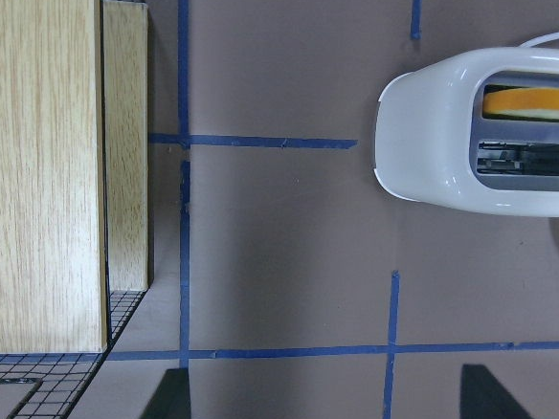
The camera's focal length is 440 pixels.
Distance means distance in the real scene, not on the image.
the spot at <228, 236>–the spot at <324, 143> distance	146 mm.
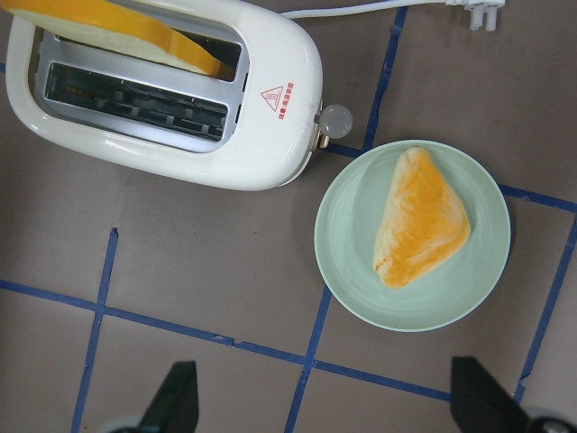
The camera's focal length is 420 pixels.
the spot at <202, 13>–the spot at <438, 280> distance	343 mm.
